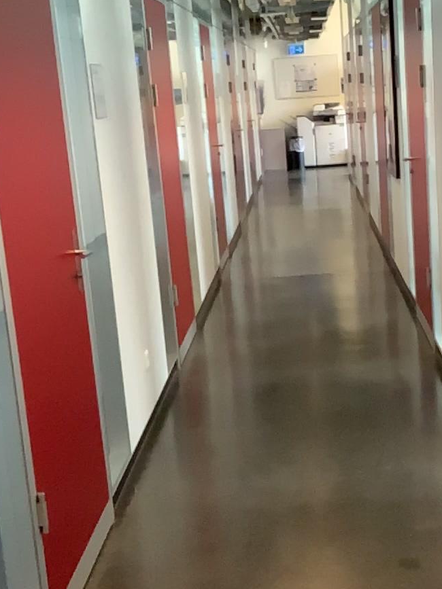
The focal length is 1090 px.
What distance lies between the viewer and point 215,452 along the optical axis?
191 inches

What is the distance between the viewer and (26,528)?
3033mm

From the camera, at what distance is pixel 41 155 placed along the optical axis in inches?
138

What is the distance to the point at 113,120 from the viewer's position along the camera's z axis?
4.63 metres

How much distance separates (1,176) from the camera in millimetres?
3094

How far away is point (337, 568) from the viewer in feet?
11.6

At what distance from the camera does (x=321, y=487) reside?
14.1 feet

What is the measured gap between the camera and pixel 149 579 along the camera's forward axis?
3.60 meters

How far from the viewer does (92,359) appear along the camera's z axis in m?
4.08
